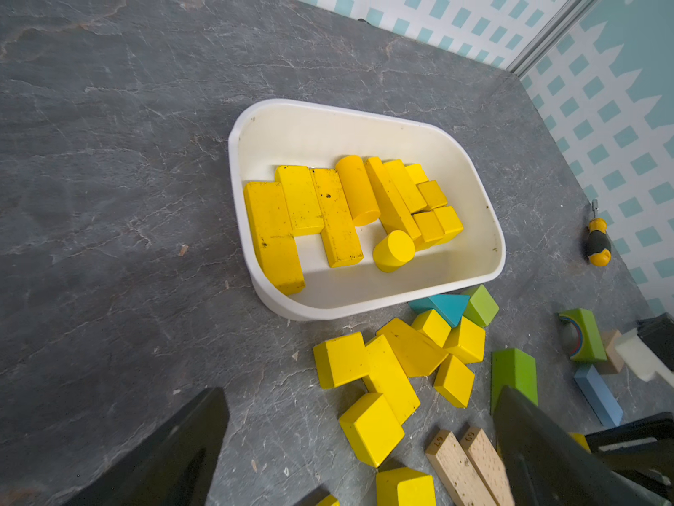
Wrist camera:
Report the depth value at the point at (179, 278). Maybe 0.210 meters.
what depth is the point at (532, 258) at 0.383 meters or so.
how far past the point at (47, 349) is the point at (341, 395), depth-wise I'd say 0.048 meters.
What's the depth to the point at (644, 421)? It's roughly 0.236 meters from the lens.
